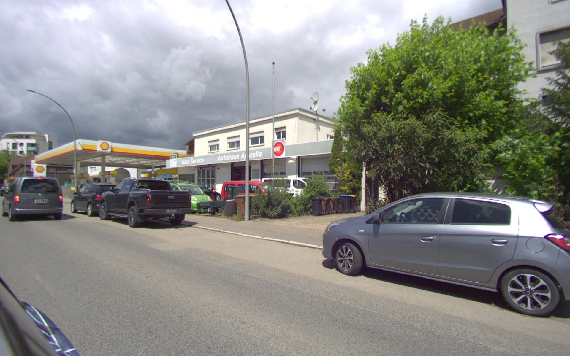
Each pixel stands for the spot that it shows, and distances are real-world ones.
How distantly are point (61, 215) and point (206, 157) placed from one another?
18453 mm

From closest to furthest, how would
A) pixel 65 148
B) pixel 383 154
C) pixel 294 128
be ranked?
pixel 383 154 → pixel 294 128 → pixel 65 148

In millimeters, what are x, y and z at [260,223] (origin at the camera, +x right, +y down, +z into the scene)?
(-839, 1871, 12247)

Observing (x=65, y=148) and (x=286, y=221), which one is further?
(x=65, y=148)

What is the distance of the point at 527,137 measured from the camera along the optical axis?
8.42 m

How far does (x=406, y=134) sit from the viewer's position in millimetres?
8040

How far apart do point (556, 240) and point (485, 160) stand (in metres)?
4.27

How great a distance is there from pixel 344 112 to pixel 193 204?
6500 mm

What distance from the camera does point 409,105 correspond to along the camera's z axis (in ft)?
27.8

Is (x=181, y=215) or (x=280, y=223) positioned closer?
(x=181, y=215)

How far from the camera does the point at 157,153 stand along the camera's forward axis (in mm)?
37231

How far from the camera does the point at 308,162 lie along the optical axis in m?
22.9

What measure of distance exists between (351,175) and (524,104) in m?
10.5

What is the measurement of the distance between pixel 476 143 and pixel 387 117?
2455mm

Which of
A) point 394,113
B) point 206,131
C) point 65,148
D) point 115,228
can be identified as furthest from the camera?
point 65,148

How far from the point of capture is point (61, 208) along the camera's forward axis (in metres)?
12.2

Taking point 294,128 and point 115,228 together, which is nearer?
point 115,228

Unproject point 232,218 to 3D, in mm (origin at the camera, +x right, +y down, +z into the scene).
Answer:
(-2157, 1815, 13279)

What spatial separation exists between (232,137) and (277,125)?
239 inches

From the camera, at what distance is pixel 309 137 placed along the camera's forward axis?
966 inches

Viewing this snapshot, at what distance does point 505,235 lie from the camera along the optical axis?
379cm

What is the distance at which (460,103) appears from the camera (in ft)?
28.0

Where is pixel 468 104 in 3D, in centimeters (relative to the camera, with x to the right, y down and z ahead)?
(532, -200, 841)
